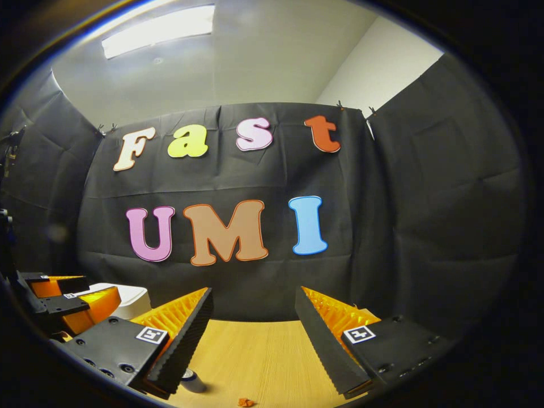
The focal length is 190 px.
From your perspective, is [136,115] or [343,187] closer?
[343,187]

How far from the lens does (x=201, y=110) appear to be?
1.033 meters

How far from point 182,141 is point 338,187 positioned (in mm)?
902

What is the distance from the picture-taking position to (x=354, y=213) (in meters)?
0.869

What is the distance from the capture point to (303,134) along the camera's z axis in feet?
3.244

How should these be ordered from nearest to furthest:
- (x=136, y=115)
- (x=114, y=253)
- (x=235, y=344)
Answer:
(x=235, y=344) → (x=114, y=253) → (x=136, y=115)

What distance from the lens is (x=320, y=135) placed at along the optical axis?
39.13 inches

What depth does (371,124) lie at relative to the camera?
1.024m

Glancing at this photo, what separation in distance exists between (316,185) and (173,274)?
33.93 inches

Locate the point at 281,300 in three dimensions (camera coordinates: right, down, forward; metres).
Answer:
(0.058, 0.495, 0.752)

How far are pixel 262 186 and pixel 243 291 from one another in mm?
563

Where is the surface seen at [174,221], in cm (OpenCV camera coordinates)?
(-46.4, 8.6, 80.6)

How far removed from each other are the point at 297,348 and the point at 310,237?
0.552 metres

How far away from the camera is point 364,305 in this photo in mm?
751

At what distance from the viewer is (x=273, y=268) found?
78.9 cm

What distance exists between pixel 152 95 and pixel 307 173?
2.120 m

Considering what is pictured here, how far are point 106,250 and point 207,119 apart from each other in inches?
42.57

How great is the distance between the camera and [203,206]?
0.836m

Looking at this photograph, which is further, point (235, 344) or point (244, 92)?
point (244, 92)

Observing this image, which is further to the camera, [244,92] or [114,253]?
[244,92]

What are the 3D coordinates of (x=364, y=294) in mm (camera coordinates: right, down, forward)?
(493, 501, 767)

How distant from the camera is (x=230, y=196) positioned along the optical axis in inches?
33.73

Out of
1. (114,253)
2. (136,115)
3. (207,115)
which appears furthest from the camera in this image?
(136,115)
